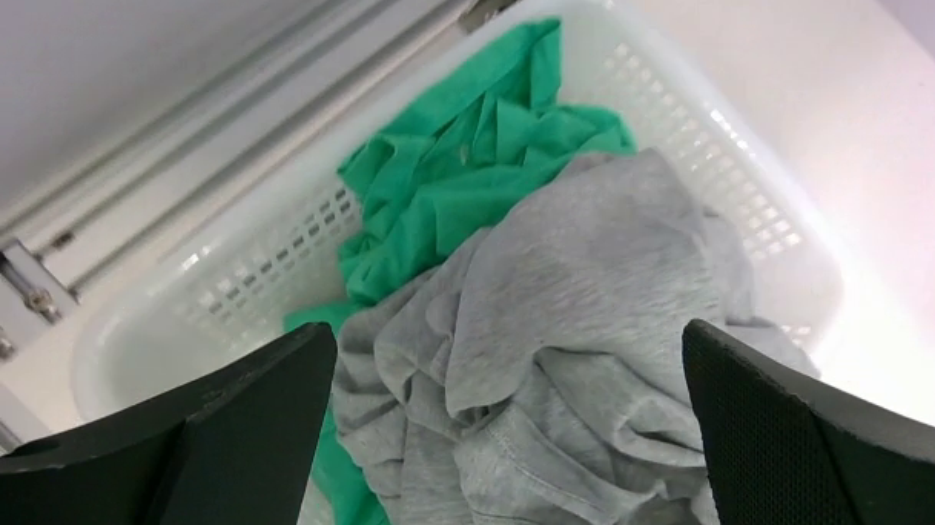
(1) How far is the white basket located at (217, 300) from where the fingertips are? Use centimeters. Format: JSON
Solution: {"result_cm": 21.3}
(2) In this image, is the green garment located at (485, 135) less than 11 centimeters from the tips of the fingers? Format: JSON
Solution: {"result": false}
